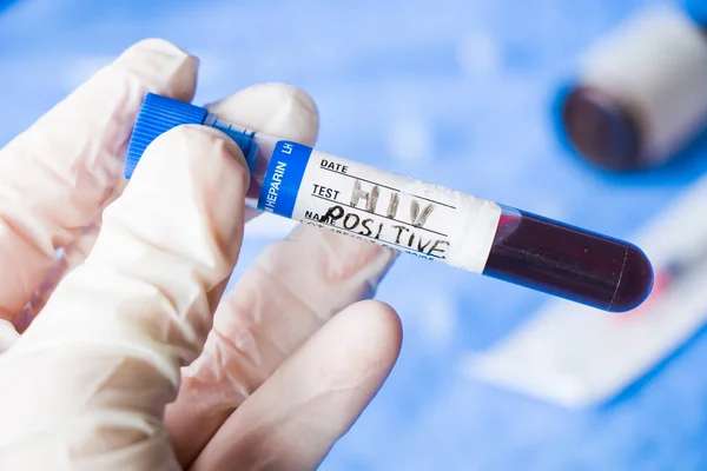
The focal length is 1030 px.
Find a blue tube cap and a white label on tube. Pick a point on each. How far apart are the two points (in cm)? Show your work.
Blue tube cap: at (158, 125), depth ~ 16.5 cm
White label on tube: at (378, 207), depth ~ 16.1 cm
Gap in the image plane ~ 3.8 cm
Depth gap = 16.5 - 16.1 = 0.4 cm
Distance = sqrt(gap in the image plane**2 + depth gap**2) = sqrt(3.8**2 + 0.4**2) = 3.8 cm
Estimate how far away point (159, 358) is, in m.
0.149
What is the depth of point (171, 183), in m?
0.154
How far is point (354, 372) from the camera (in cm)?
16.2
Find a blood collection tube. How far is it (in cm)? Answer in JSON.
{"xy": [418, 214], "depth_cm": 16.2}
